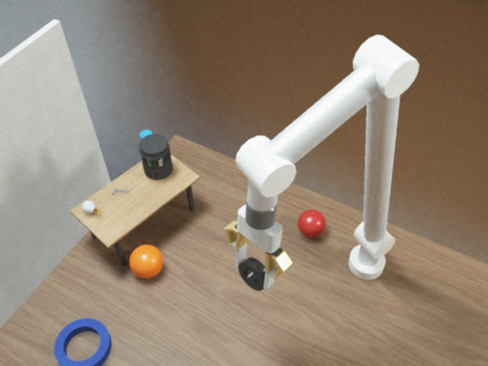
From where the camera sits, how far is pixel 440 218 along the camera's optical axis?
83.27 inches

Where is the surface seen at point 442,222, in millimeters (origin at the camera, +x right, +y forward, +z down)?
(780, 2103, 154)

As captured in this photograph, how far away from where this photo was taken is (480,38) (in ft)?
9.40

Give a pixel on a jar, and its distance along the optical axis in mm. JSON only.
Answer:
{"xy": [155, 156], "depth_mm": 1218}

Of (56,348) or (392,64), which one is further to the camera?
(56,348)

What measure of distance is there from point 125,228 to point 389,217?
1250mm

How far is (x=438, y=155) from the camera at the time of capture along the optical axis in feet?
7.64

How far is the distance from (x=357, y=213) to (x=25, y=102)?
948mm

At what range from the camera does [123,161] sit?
2332 mm

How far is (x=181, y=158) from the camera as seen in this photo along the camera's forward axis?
149.1 centimetres

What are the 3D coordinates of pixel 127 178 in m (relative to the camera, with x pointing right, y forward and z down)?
(-0.280, 1.287, -0.010)

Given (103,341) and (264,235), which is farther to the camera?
(103,341)

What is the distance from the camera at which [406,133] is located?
7.928 feet

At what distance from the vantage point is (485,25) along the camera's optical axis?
115.80 inches

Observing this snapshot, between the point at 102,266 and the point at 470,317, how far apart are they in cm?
84.4

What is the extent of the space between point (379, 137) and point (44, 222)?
1263 mm

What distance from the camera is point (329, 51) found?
281.1 centimetres

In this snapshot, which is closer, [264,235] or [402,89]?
[402,89]
